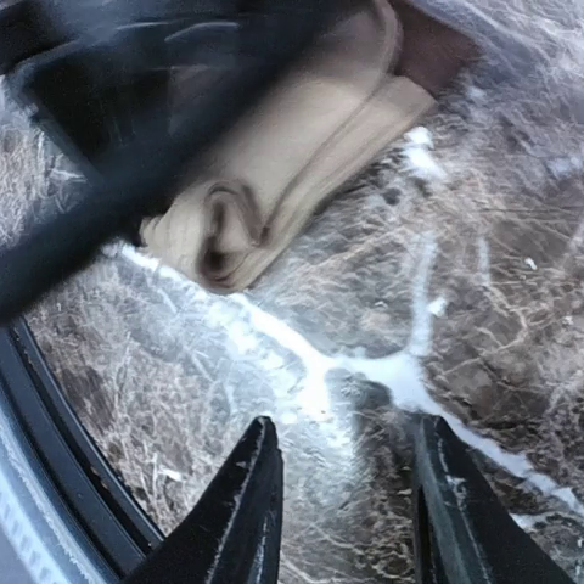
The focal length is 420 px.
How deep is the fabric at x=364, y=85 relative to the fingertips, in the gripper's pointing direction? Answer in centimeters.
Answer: 10
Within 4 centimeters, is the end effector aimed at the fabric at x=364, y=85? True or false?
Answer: False.
